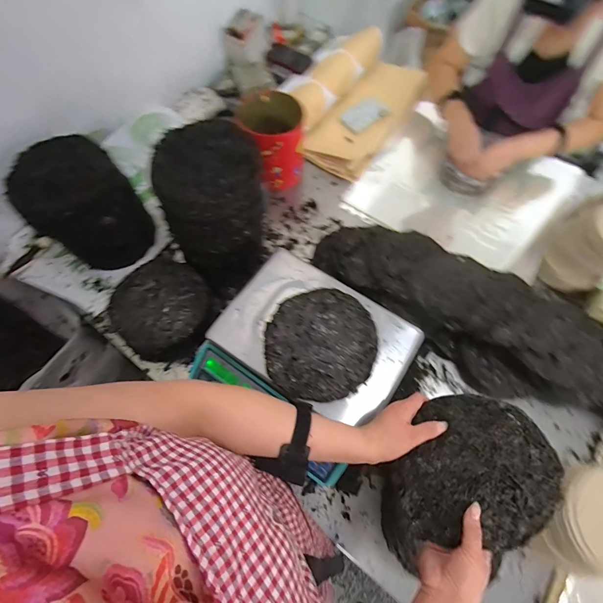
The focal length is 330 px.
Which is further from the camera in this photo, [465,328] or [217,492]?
[465,328]

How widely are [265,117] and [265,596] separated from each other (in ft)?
2.921

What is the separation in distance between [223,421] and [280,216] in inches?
25.64

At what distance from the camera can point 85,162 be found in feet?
2.068

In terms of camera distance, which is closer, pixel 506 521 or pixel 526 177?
pixel 506 521

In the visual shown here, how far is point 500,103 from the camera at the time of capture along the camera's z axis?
0.914 m

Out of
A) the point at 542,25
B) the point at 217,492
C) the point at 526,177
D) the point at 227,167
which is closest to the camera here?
the point at 217,492

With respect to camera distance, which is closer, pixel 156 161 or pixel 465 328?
pixel 156 161

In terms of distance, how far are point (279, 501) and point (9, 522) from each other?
1.078ft

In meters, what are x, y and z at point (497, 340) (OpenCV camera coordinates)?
(0.407, 0.081, 0.677)

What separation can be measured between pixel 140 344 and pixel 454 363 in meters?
0.703

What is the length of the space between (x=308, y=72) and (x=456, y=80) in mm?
436

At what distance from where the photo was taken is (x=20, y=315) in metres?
0.909

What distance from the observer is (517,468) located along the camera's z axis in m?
0.417

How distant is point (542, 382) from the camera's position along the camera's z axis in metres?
0.654

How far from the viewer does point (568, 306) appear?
30.39 inches

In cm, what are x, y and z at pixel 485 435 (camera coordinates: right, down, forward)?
(24.5, 17.9, 43.3)

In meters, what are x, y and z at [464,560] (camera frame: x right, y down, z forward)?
(0.191, 0.304, 0.381)

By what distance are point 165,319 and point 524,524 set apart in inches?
26.70

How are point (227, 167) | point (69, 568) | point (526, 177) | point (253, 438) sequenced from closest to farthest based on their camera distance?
point (69, 568) < point (253, 438) < point (227, 167) < point (526, 177)

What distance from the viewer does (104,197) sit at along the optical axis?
0.642 m

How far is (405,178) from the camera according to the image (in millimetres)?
1160

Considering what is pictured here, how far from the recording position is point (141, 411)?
1.023 ft
